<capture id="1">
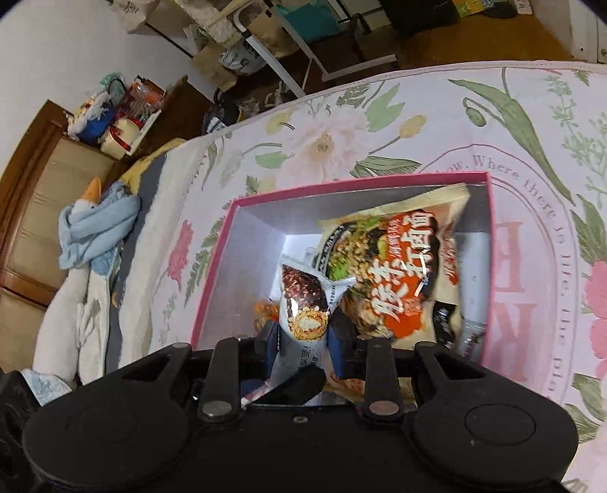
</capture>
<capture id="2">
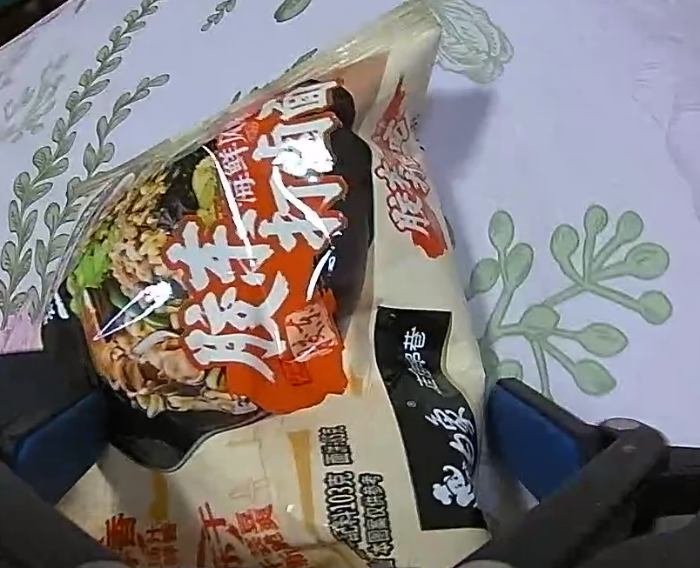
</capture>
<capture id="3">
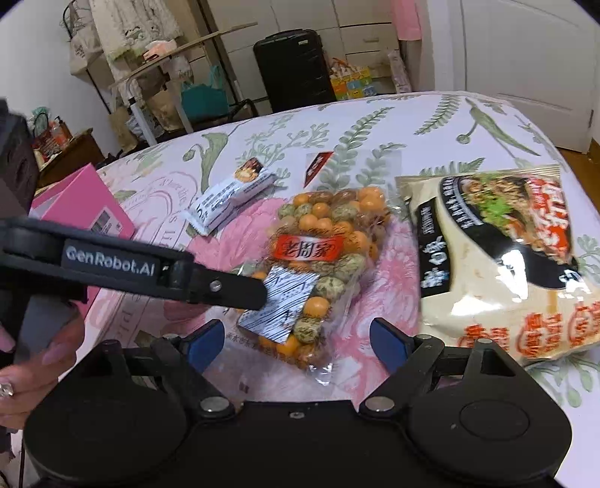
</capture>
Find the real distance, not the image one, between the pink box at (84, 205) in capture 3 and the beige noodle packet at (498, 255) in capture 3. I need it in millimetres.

About 367 mm

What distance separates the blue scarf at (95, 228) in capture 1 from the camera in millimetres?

About 743 mm

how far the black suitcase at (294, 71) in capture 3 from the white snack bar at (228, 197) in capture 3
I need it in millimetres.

About 1408 mm

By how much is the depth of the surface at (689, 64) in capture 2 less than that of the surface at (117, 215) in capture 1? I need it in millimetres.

599 mm

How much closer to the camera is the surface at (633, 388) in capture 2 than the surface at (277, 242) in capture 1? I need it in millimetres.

266 mm

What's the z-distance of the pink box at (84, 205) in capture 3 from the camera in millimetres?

About 243 mm

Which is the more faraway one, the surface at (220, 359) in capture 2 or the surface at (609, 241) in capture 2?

The surface at (609, 241) in capture 2

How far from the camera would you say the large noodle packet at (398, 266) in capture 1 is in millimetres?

About 184 mm

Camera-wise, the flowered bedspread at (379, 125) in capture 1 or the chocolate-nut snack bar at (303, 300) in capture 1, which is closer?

The chocolate-nut snack bar

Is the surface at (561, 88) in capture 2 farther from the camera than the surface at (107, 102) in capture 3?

No

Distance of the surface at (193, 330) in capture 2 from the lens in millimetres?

About 129 mm

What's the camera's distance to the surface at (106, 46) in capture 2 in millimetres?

About 344 mm

